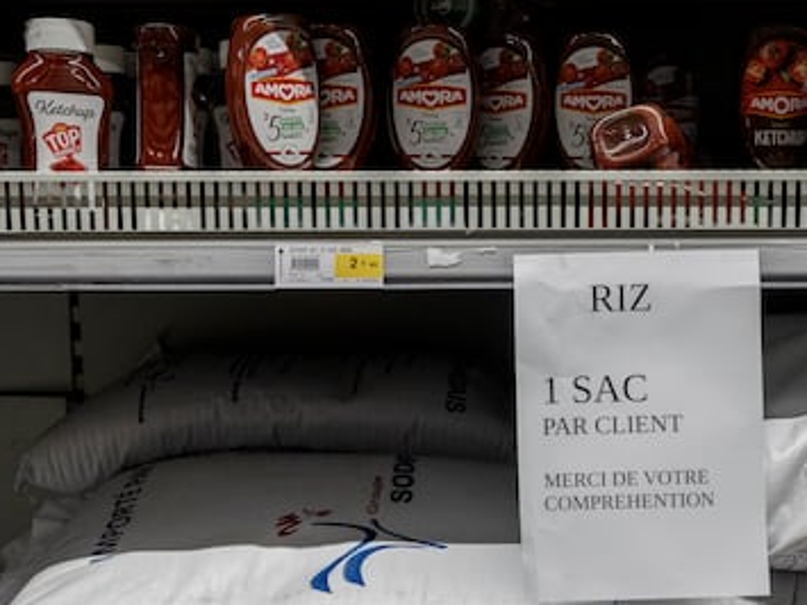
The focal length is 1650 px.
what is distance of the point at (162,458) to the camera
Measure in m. 1.79
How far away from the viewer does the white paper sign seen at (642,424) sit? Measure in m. 1.45
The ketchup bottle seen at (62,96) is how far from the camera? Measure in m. 1.51
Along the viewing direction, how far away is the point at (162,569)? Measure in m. 1.55
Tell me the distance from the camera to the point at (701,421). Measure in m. 1.45
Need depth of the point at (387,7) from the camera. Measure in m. 1.86
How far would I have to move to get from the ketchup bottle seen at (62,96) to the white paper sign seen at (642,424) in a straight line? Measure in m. 0.61
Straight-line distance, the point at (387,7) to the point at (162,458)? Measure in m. 0.57
